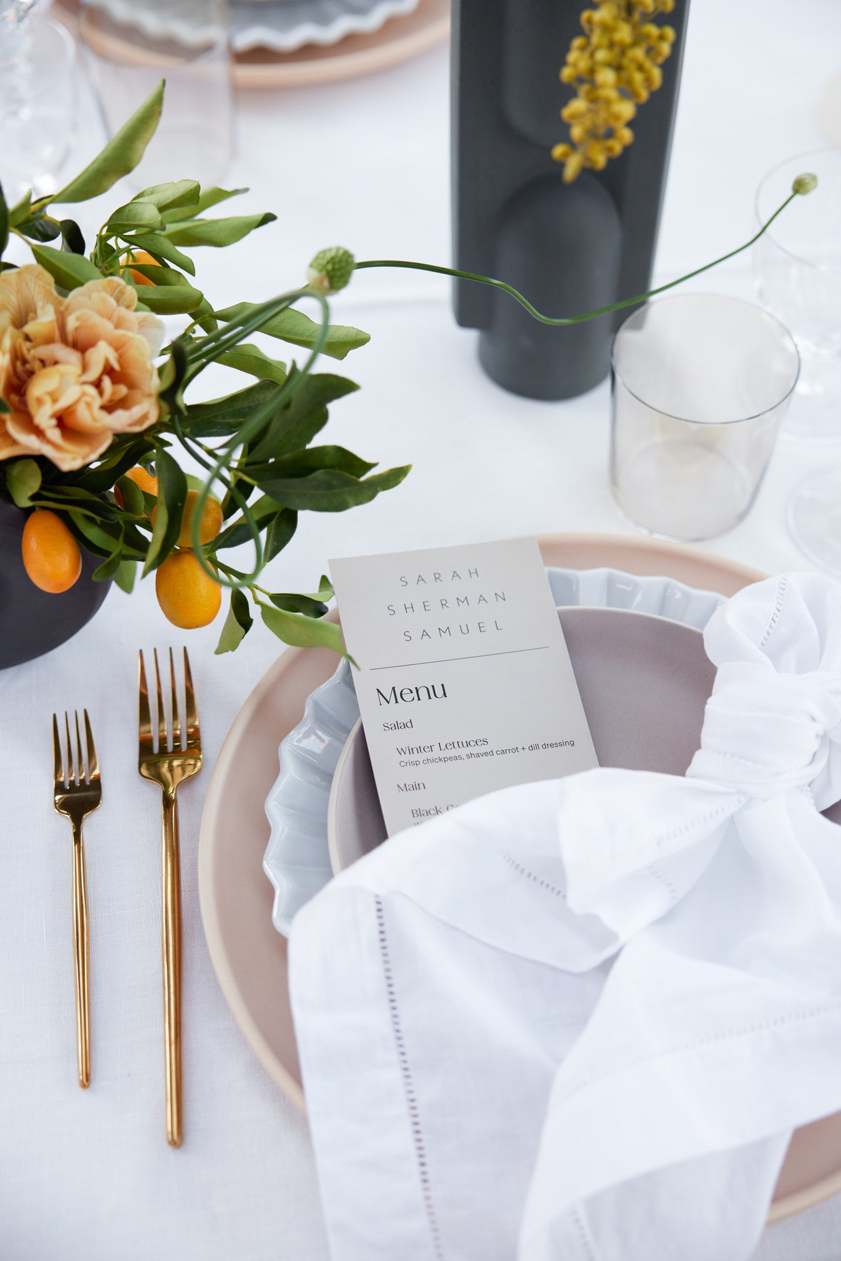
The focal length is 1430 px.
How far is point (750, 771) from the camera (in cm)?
46.4
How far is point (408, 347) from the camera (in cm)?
70.8
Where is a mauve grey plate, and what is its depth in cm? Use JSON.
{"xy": [618, 710], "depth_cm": 53.1}
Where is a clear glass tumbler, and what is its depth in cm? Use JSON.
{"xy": [696, 412], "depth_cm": 63.5}
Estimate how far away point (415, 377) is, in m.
0.695
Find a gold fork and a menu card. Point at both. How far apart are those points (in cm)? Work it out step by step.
Gold fork: pixel (172, 890), depth ≈ 50.9 cm
Menu card: pixel (459, 675), depth ≈ 52.7 cm
Offset across the image ≈ 12.8 cm
Depth offset = 52.7 - 50.9 = 1.8 cm
Total distance = sqrt(offset across the image^2 + depth offset^2) = sqrt(12.8^2 + 1.8^2) = 12.9 cm
